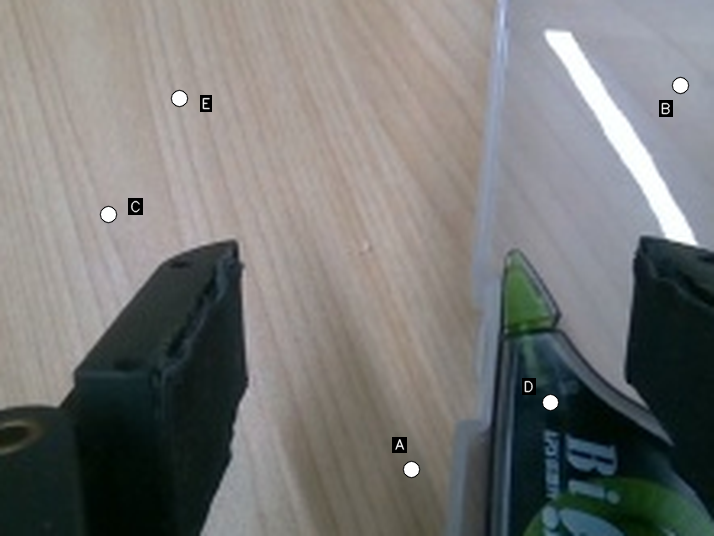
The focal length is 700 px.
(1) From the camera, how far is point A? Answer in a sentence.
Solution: The range from the camera to point A is 11.8 centimeters.
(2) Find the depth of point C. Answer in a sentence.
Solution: From the lens, point C is about 13.9 centimeters away.
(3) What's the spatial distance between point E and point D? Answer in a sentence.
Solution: Measured point to point, point E and point D are 9.5 centimeters apart.
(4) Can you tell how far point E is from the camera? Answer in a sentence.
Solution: From the viewpoint of this photo, point E is 14.6 centimeters away.
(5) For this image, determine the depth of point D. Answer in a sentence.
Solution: The distance from the camera to point D is 10.5 centimeters.
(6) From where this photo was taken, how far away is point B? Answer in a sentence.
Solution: Looking through the camera, point B is about 13.4 centimeters away.
